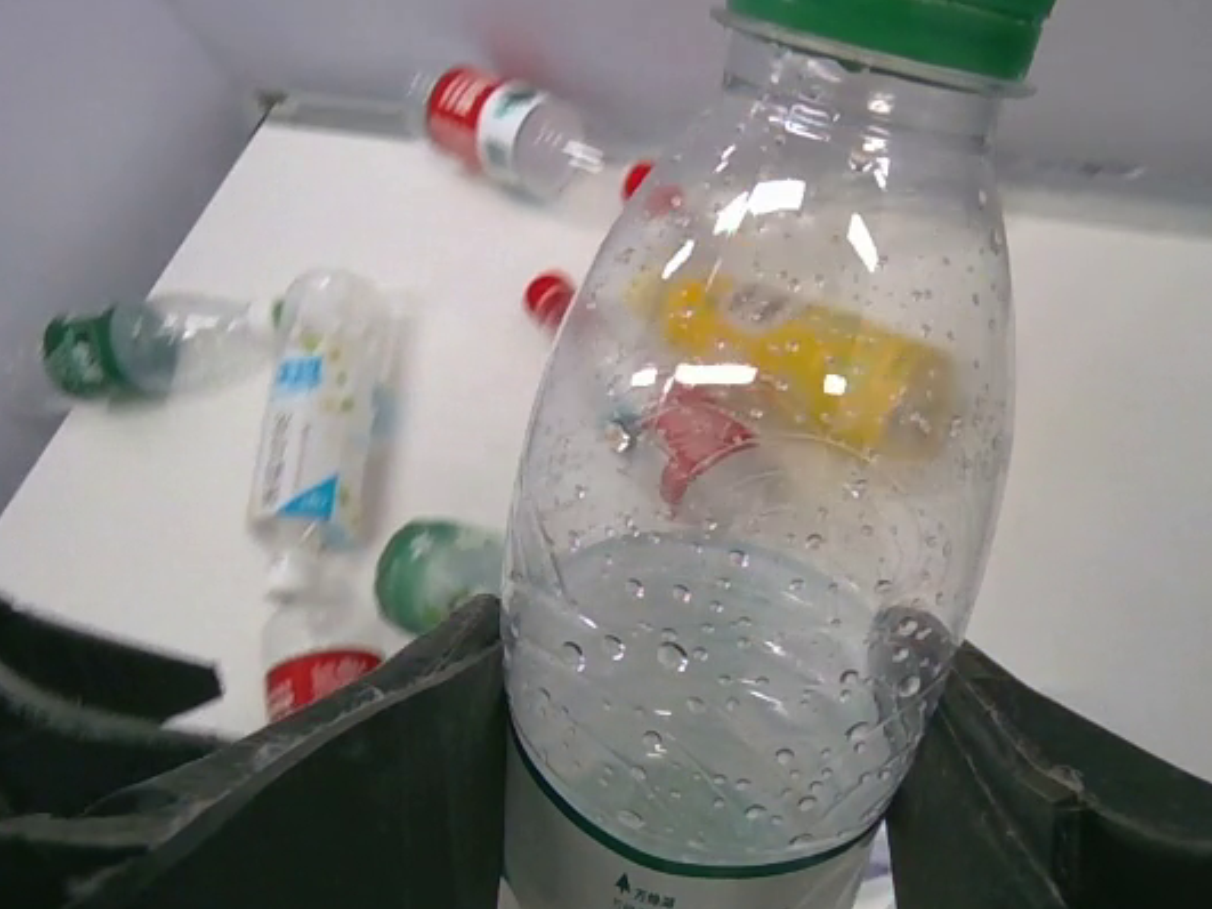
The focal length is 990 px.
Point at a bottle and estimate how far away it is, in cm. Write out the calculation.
Position in the image: (170, 343)
Edge pixels: (124, 303), (143, 397)
Size in the image = sqrt((143 - 124)**2 + (397 - 303)**2) = 96 px
Physical size ~ 6.4 cm
Distance from the camera = focal length * physical size / size in the image = 990 * 6.4 / 96 = 66.0 cm
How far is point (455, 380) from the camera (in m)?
0.634
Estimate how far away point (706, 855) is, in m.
0.103
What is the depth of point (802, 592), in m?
0.099
